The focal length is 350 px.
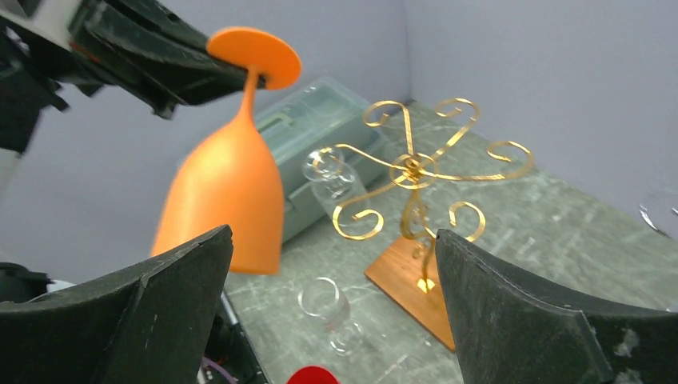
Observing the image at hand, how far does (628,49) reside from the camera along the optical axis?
0.50 m

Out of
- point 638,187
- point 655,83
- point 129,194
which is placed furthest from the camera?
point 129,194

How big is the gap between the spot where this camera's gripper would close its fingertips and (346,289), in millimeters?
568

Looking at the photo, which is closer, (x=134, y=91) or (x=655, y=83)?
(x=134, y=91)

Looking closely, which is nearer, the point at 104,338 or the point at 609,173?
the point at 104,338

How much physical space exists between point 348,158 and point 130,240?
1.735 ft

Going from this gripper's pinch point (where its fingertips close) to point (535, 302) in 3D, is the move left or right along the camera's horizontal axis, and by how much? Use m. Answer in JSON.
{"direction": "right", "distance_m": 0.045}

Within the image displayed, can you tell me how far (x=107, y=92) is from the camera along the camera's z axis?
0.60m

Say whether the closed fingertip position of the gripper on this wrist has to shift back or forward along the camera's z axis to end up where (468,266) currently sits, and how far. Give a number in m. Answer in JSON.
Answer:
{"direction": "back", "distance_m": 0.042}

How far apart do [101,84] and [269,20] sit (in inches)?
17.73

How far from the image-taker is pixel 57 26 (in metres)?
0.24

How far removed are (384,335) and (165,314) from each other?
579mm

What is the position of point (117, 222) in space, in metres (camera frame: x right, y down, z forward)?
(-0.490, 0.070, 0.741)

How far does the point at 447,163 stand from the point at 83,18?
2.423 feet

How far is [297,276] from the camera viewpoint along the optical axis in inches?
28.85

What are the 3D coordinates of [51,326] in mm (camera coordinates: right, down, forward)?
(-51, 23, 59)

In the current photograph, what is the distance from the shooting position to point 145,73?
0.27m

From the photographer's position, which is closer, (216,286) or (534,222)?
(216,286)

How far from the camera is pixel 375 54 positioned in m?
0.89

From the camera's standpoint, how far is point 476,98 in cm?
81.7

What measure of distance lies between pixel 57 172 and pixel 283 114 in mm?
431

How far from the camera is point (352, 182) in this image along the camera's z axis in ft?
1.57

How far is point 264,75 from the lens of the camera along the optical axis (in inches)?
11.38

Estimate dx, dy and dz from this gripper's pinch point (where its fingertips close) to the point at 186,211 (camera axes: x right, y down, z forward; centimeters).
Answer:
(-9.5, -0.5, 7.0)

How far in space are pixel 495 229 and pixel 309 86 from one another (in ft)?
1.67

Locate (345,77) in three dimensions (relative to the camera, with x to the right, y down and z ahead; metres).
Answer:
(0.001, -0.287, 0.879)

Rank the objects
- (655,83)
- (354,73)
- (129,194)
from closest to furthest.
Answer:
(655,83)
(129,194)
(354,73)
